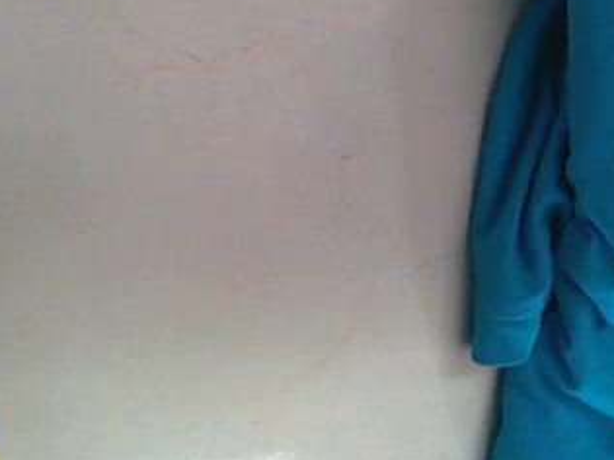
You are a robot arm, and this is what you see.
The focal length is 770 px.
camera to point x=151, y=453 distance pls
19.2 centimetres from the camera.
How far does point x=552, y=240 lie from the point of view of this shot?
Somewhere near 23.7 centimetres.
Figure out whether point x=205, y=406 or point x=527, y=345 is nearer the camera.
Point x=205, y=406 is closest.
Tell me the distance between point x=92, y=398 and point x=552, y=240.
Somewhere around 14.1 centimetres.
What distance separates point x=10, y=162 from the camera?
About 16.1 centimetres from the camera.
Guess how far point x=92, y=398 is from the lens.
That's 18.1 centimetres.
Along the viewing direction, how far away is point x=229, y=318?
19.7 centimetres.
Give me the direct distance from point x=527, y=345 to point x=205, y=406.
They're about 10.3 centimetres apart.
